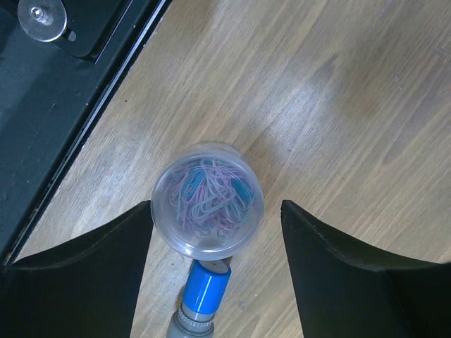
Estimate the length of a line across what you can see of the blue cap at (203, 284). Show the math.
Actual span ≈ 2.6 cm
Edge pixels: (187, 279), (224, 292)
Apparent span = √((224 − 187)² + (292 − 279)²) = 39 px
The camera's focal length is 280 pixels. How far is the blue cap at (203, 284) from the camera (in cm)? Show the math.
Distance from the camera = focal length × actual span / apparent span = 280 × 2.6 / 39 = 18.7 cm
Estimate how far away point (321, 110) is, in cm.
18.6
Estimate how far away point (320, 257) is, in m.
0.09
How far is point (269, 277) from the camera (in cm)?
21.0
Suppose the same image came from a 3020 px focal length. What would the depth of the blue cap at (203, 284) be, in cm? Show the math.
Distance from the camera = focal length × actual span / apparent span = 3020 × 2.6 / 39 = 201.3 cm
